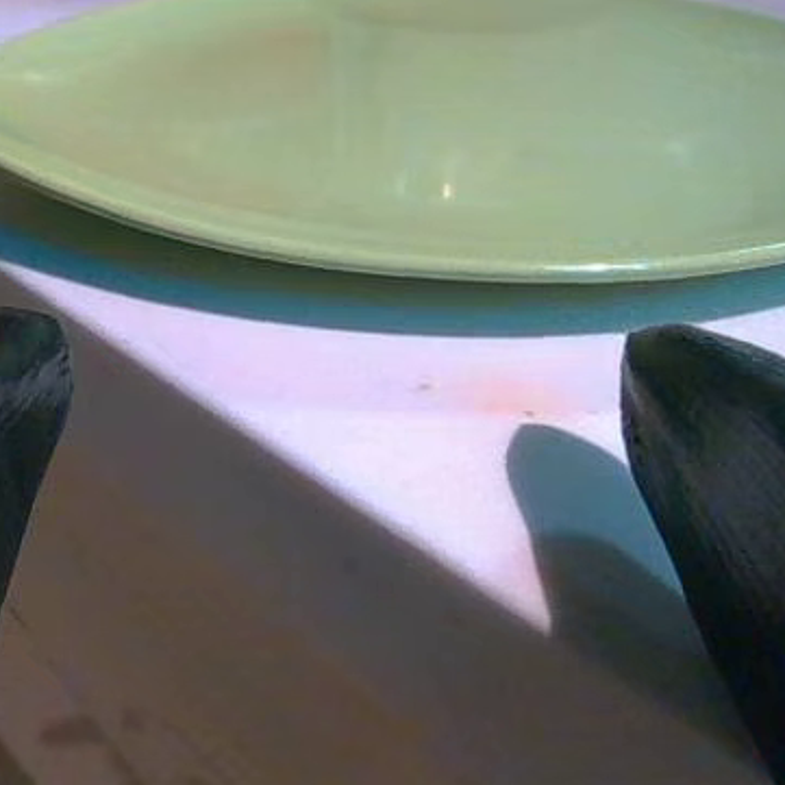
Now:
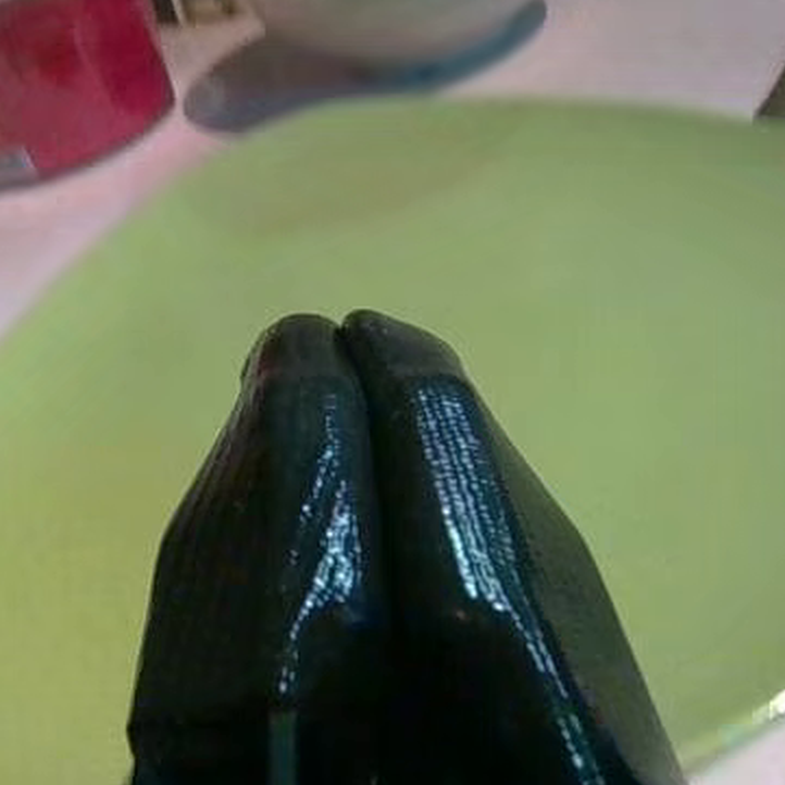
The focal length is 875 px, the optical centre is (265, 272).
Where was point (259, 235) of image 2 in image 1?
[365, 19]
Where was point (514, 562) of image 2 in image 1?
on the gripper
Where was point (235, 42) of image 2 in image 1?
out of view
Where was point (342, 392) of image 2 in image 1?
on the gripper
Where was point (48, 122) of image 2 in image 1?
out of view
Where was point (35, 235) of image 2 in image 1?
out of view
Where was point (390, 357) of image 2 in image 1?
on the gripper
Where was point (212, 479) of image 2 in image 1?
on the gripper
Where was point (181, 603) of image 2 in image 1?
on the gripper
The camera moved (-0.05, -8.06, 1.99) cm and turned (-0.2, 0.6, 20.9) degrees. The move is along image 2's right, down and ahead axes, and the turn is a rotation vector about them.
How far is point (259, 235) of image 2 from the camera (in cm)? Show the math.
Same point in image 1: (365, 19)
Lens distortion: small
Corrected for the turn = (365, 19) rotated by (0.2, -0.6, -20.9) degrees = (259, -1)
Parallax in y = -1 - 235 = -236 px
Pixels from centre = -1 - 272 = -273 px
Depth = (focal length * move down - pixels from centre * move ahead) / parallax = (875 * (-8.06) - (-273) * 1.99) / (-236) = (-7052.5 - (-543.27)) / (-236) = -6509.23 / (-236) = 27.6 cm
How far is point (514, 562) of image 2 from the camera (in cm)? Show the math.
Same point in image 1: it moves with the camera, so can't triangulate
Depth by eye: about 6.1 cm
